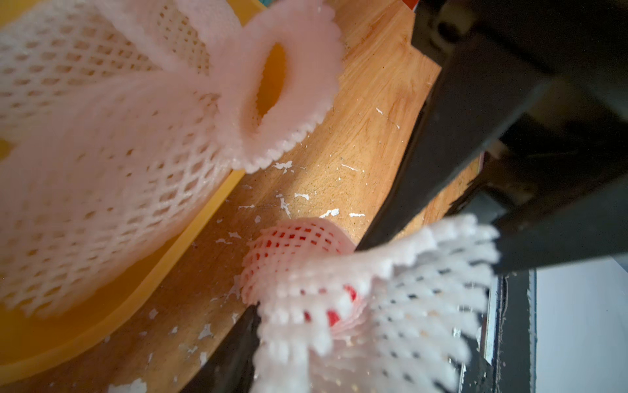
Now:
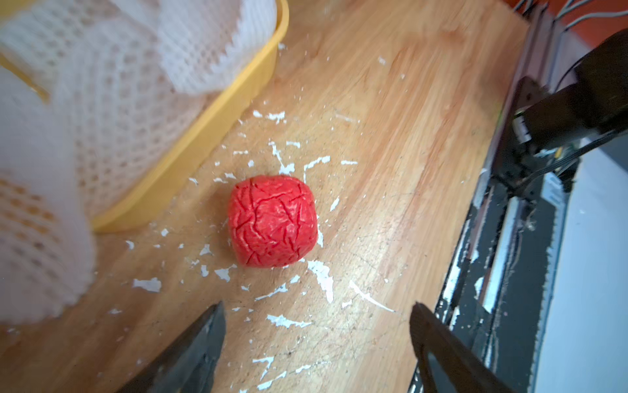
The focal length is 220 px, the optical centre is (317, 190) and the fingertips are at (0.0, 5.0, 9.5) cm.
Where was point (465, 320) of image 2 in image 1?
[471, 376]
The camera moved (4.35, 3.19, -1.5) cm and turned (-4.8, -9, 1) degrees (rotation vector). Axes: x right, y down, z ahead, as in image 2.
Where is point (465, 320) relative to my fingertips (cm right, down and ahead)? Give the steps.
Match in image 1: (471, 376)
Lens distortion: small
With the camera's turn undone = (471, 376) rotated by (4.8, 9, -1) degrees = (519, 365)
Shift in x = 519 - 465 = 54 px
Pixels from centre = 519 - 317 = 202 px
Depth = (focal length · move right - pixels from centre · move ahead) / shift = (220 · 4.35 - 202 · (-1.5)) / 54 = (957 - (-303)) / 54 = 1260 / 54 = 23.3 cm
Right of the camera ≈ 15.7 cm
Down from the camera ≈ 13.0 cm
From the fingertips = (right, down, depth) - fingertips = (15.7, 13.0, 23.3) - (0.0, 5.0, 9.5) = (15.7, 8.0, 13.8) cm
Would closing now pinch that exact spot? no
